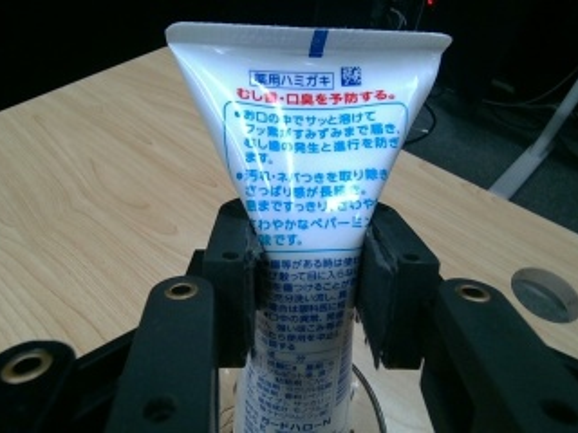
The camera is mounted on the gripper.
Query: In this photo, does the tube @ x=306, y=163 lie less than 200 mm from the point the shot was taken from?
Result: yep
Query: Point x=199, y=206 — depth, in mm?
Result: 352
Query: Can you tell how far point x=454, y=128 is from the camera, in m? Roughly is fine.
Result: 1.59
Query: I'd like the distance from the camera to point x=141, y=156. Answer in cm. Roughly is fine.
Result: 39
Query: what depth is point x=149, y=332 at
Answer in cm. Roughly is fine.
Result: 6
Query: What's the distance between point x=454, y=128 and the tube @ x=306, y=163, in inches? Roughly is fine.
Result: 66
